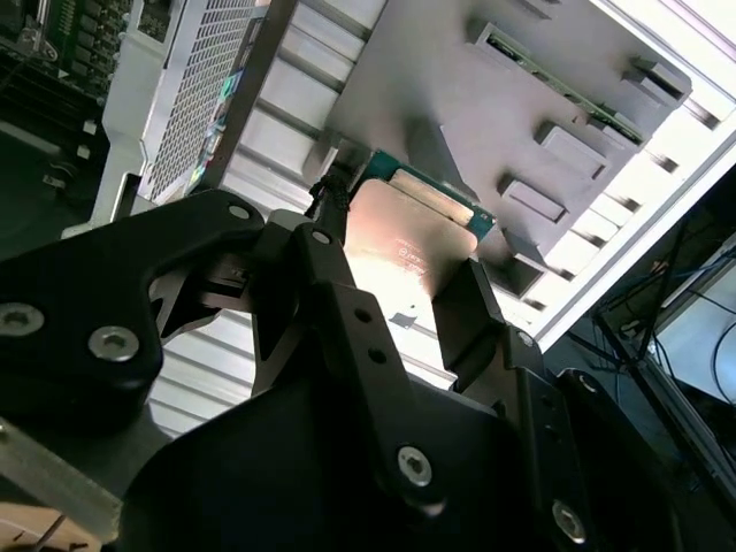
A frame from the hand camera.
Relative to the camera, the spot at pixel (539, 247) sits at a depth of 0.39 m.
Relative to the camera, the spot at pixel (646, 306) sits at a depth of 1.30 m.
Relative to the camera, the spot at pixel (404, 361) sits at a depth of 0.47 m.
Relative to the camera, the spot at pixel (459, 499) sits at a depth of 0.07 m.
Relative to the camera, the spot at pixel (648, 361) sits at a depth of 1.10 m.
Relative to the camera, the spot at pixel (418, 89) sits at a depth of 0.33 m.
